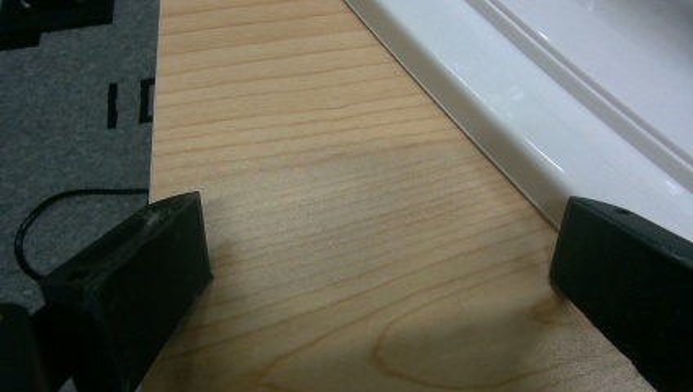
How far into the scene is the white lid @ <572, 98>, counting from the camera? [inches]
4.7 in
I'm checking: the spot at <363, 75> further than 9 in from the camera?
no
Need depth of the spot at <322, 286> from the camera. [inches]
3.8 in
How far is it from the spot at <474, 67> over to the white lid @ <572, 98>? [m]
0.036 m
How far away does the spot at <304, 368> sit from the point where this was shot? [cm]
8.9 cm
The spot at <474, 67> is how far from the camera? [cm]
11.8 cm
